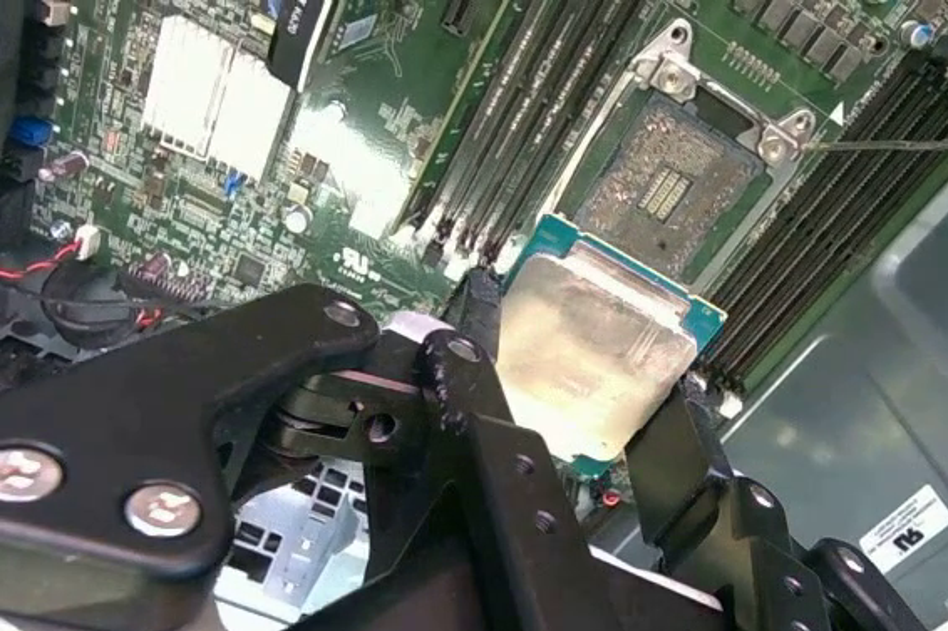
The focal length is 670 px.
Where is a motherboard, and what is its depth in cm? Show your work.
Pixel: (370, 149)
Edge pixels: (37, 190), (932, 190)
Size in the image = 932 - 37 = 895 px
Physical size: about 34.9 cm
Depth = focal length * physical size / size in the image = 670 * 34.9 / 895 = 26.1 cm
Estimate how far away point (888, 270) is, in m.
0.26
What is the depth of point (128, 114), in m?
0.24
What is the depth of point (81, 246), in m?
0.27
